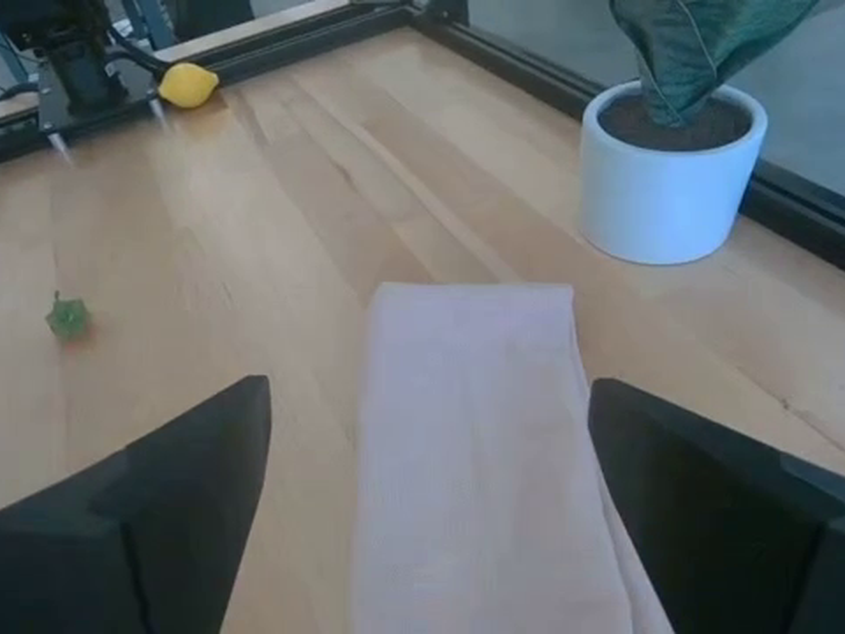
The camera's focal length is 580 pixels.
In this wrist-cam shot, is the green plant on the left or the right side of the fingers?
right

Which gripper-frame move puts the fingers right at the white pot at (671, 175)? Report lengths in cm.
right 13.5; up 2.0; forward 21.0

From the fingertips, how far forward (along the gripper axis) is the flat tan sheet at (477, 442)? Report lengths in cm. Number only.
13.5

How much further along its pointing direction must the tool tip go to reach the level of the green plant? Report lengths in cm. Number only.
18.9

What's the remaining forward stroke to the green scrap? Report lengths in cm. Number only.
25.7

To aim at the flat tan sheet, must I shift up or down in what my camera sees?
down

